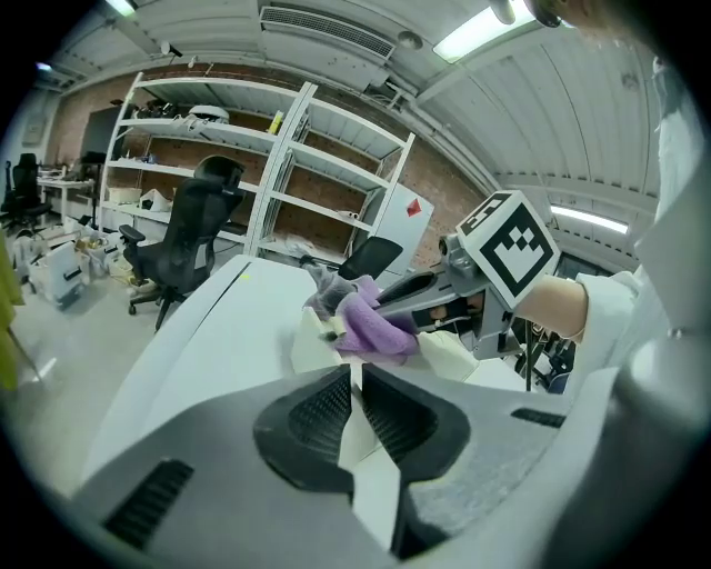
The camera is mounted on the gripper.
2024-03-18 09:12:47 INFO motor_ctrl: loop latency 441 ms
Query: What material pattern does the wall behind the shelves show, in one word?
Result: Brick
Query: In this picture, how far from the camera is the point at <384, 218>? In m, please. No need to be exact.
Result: around 1.6 metres
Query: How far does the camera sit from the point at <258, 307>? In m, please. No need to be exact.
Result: around 0.3 metres
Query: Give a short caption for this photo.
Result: Gripper handling purple fabric in a workshop
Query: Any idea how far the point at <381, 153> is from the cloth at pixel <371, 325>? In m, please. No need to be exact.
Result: around 2.1 metres
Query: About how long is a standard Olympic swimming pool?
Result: 50 metres
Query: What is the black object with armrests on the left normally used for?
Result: Sitting at a desk
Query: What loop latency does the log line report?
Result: The log line reports a loop latency of 441 ms.
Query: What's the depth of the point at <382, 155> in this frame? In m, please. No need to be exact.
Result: around 1.7 metres
